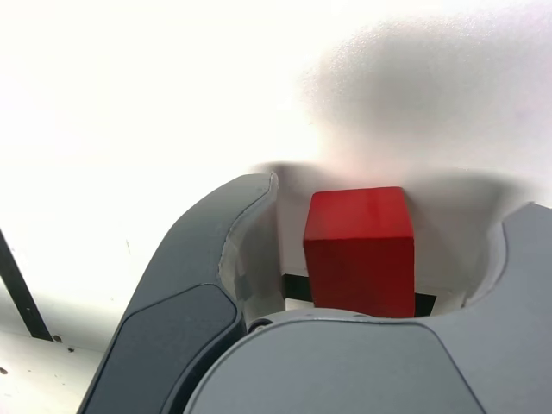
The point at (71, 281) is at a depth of 9.0 inches.
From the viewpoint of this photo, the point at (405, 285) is 5.0 inches away.
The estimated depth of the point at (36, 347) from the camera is 11.1 inches.
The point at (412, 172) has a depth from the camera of 5.8 inches.
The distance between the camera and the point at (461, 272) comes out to 6.5 inches.
